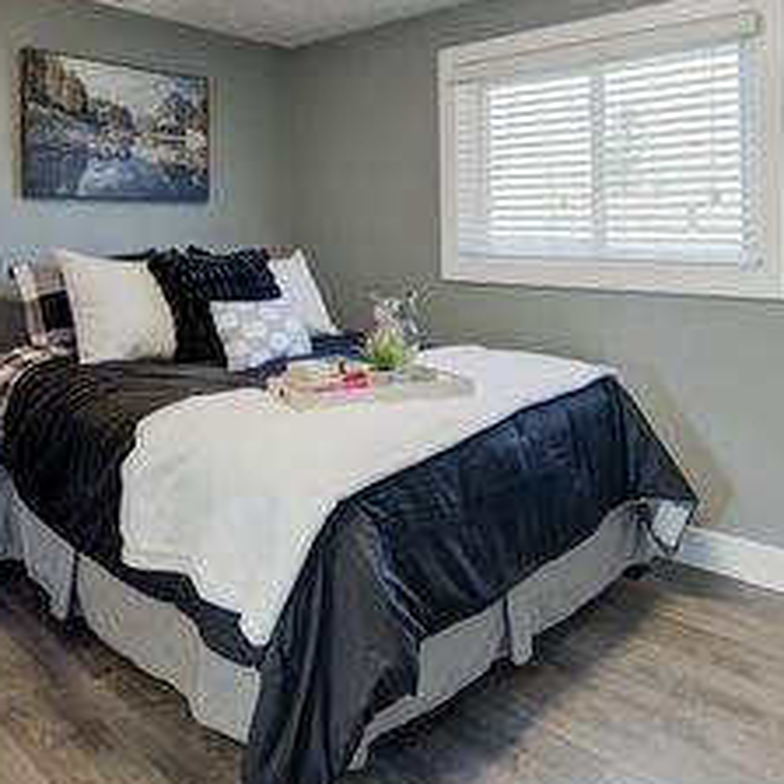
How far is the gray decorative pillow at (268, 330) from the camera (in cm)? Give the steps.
Endpoints: (216, 333), (309, 333)
Actual size ~ 34.3 cm
Size in the image = 309 - 216 = 93 px
Focal length ~ 790 px
Depth = focal length * actual size / size in the image = 790 * 34.3 / 93 = 291.4 cm
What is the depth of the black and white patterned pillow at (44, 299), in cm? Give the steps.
Endpoints: (31, 262), (56, 346)
Actual size ~ 35.1 cm
Size in the image = sqrt((56 - 31)**2 + (346 - 262)**2) = 88 px
Depth = focal length * actual size / size in the image = 790 * 35.1 / 88 = 315.1 cm
